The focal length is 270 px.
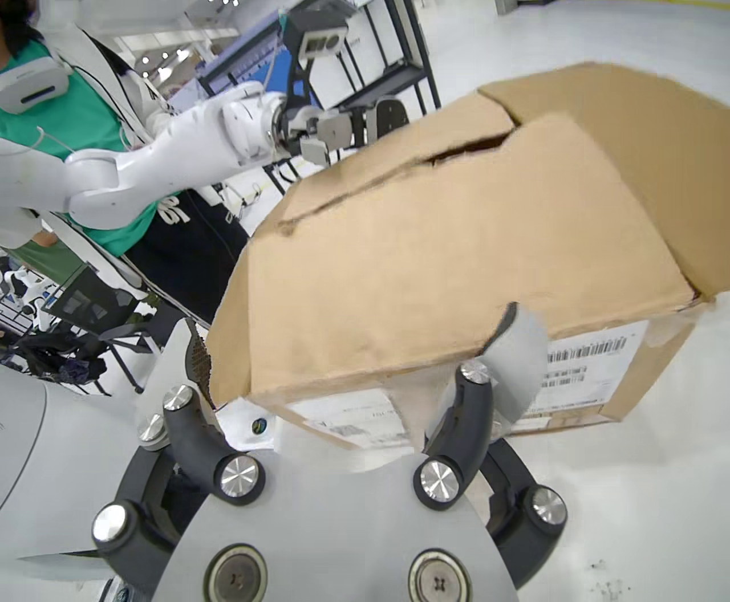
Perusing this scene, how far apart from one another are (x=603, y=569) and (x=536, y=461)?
7.7cm

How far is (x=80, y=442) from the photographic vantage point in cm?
31.5

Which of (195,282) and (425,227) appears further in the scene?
(195,282)

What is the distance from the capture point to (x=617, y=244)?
0.124m

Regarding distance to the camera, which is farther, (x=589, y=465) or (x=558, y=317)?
(x=589, y=465)

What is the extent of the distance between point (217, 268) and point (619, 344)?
0.767m

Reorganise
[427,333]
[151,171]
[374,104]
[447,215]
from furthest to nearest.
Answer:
[151,171], [374,104], [447,215], [427,333]

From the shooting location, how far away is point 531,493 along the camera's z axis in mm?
65

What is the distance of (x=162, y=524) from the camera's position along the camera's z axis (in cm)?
6.4

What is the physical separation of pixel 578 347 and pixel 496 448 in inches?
3.16

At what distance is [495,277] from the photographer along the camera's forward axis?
14.9cm

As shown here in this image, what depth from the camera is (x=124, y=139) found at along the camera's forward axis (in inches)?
21.07

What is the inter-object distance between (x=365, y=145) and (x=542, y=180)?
0.755 feet

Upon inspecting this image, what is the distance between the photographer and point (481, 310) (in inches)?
5.61

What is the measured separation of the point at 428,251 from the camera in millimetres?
182

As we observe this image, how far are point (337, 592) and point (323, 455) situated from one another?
295 millimetres

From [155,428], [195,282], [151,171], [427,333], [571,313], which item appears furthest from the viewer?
[195,282]

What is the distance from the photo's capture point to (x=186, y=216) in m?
0.639

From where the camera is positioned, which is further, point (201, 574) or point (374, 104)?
point (374, 104)

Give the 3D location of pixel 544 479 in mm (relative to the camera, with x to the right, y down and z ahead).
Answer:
(154, 145, 202)

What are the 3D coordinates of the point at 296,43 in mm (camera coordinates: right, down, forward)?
(-52, -257, 268)

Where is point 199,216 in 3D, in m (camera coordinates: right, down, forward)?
(-0.359, -0.186, 0.660)

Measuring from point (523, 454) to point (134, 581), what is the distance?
0.265 meters
